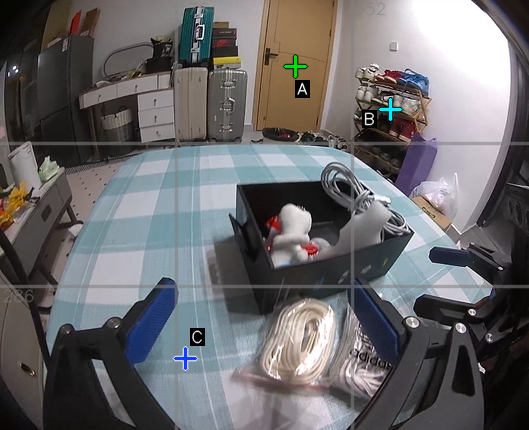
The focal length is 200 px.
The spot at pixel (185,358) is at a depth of 135 mm.
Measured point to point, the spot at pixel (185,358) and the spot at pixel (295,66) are 2581 mm apart.
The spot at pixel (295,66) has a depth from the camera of 1838 mm.
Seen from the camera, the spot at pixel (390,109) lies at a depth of 1145 mm.
